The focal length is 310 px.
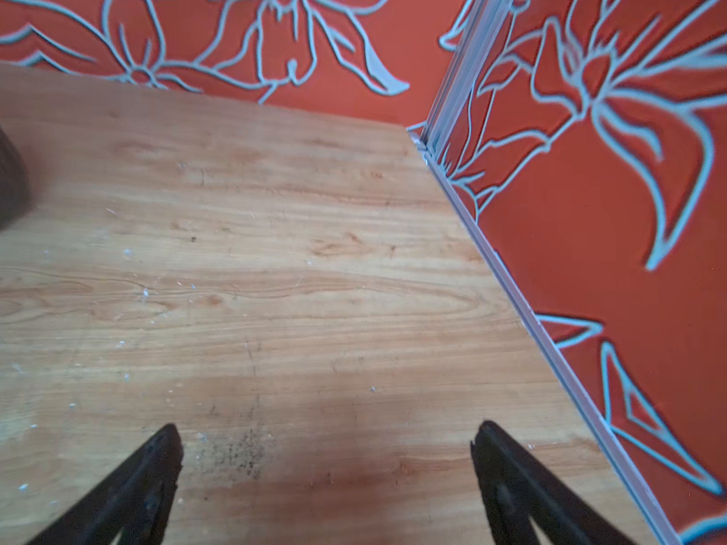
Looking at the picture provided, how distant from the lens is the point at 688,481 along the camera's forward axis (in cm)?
26.4

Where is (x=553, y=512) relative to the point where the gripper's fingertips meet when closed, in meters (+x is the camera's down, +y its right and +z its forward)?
(-0.001, 0.051, -0.025)

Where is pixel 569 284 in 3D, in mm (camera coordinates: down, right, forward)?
(11, 210, 346)

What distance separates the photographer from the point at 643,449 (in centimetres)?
28.8

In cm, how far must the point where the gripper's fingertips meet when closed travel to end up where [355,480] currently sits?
9.8

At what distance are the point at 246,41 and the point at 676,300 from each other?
20.75 inches

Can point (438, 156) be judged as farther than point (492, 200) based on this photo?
Yes

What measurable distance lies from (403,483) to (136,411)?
0.154 meters

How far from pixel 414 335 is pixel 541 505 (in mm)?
174

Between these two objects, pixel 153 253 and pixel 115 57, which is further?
pixel 115 57

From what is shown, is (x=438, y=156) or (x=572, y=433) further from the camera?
(x=438, y=156)

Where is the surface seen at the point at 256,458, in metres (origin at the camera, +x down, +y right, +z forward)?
(0.095, -0.059, 0.163)

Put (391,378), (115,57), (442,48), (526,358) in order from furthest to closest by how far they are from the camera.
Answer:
1. (442,48)
2. (115,57)
3. (526,358)
4. (391,378)

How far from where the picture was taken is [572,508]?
0.069 m

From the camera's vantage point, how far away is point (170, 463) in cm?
8.4

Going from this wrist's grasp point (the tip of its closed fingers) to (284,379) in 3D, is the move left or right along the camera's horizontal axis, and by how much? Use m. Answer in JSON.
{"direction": "left", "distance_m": 0.040}

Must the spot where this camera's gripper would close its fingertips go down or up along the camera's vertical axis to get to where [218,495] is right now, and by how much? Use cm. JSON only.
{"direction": "down", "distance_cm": 5.6}

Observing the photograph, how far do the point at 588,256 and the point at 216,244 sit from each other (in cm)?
35.2

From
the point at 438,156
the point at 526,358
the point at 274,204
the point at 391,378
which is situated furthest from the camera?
the point at 438,156

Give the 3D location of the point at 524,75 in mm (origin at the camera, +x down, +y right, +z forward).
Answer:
(-231, 197, 401)

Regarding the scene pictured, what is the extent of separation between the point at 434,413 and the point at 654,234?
0.234 metres

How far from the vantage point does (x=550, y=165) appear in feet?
1.205

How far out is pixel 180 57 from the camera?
0.387 m

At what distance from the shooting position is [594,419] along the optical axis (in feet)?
1.000

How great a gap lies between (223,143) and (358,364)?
0.290m

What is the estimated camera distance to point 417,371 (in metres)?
0.227

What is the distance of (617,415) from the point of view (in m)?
0.305
